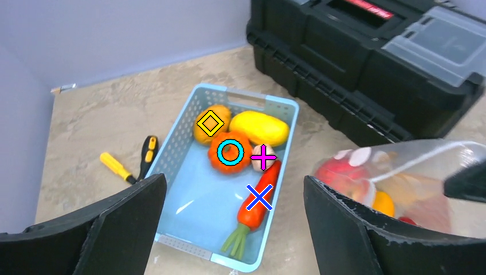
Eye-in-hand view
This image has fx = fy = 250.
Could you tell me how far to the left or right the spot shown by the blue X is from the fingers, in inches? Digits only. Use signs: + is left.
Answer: -1.2
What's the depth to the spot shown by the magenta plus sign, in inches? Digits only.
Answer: 17.6
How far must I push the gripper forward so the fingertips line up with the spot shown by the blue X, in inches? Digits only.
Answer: 4.8
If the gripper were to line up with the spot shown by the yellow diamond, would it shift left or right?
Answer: left
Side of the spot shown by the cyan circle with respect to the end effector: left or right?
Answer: left
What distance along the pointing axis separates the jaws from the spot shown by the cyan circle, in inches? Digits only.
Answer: 7.8
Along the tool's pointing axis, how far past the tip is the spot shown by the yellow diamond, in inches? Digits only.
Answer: 10.4
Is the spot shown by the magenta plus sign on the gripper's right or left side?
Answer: right
